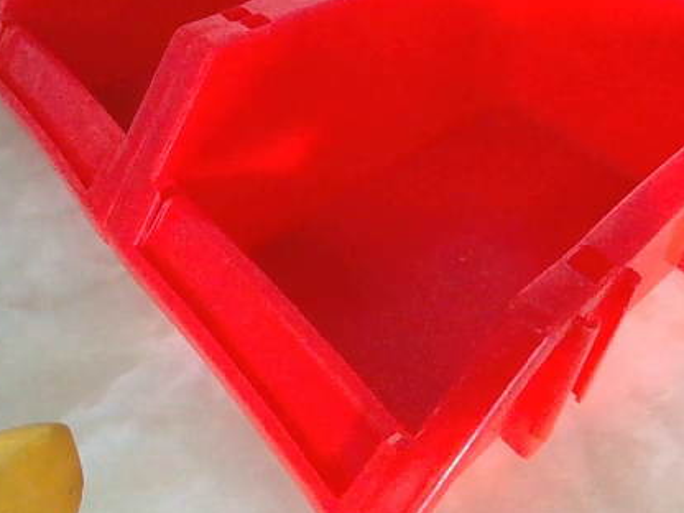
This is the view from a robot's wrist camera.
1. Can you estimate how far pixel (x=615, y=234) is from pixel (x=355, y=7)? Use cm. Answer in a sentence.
The 3D distance between pixel (x=355, y=7) and pixel (x=615, y=234) comes to 10.7 centimetres.
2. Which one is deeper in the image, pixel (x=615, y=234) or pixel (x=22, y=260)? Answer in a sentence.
Of pixel (x=22, y=260) and pixel (x=615, y=234), the camera is farther from pixel (x=22, y=260).
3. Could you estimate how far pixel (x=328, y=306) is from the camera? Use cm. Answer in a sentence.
Measured from the camera, pixel (x=328, y=306) is 20.8 centimetres away.
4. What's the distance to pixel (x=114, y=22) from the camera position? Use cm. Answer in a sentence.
Looking through the camera, pixel (x=114, y=22) is about 26.8 centimetres away.
